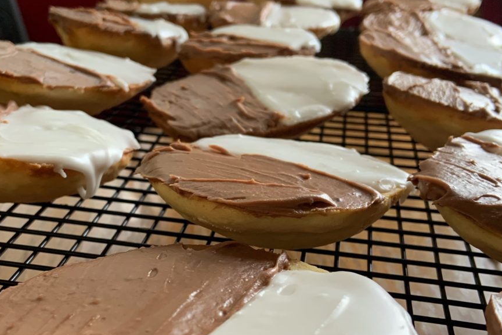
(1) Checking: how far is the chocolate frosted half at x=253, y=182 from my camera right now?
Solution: ~21.7 centimeters
